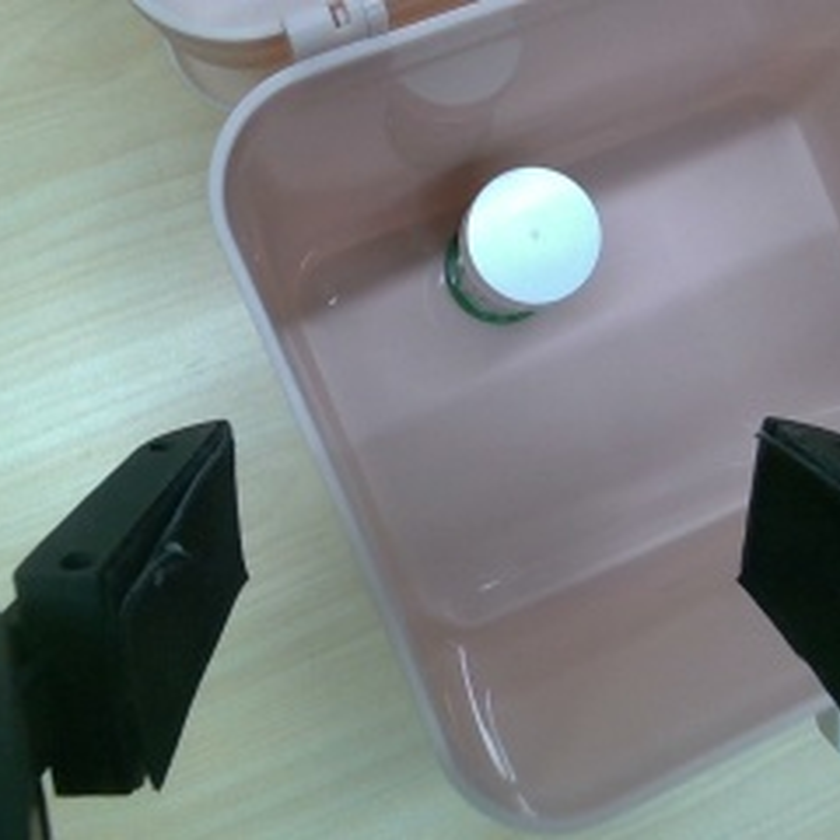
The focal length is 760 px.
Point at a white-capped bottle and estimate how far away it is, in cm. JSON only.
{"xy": [530, 239], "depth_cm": 22.2}
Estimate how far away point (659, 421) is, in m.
0.281
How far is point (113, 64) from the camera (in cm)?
26.2
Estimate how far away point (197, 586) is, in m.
0.086
